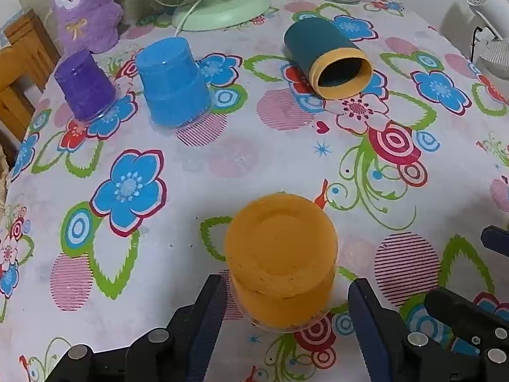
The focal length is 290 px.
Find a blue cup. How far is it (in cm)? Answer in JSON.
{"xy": [173, 88], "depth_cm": 22.9}
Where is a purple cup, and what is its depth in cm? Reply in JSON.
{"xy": [85, 86], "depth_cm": 25.3}
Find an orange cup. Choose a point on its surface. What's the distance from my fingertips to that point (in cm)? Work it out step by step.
Where the fingertips would meet: pixel (283, 281), depth ≈ 13.1 cm
Orange cup: pixel (282, 260), depth ≈ 12.5 cm
Forward = object depth − fingertip depth = 12.5 − 13.1 = -0.6 cm
Right of the fingertips ≈ -0.1 cm
Down from the fingertips ≈ -1.1 cm
Distance = √(forward² + right² + down²) = √((-0.6)² + (-0.1)² + (-1.1)²) = 1.3 cm
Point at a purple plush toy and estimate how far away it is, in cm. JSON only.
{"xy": [85, 0], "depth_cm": 28.8}
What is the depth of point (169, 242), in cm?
21.8
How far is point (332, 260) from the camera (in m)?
0.13
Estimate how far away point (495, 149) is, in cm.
25.7
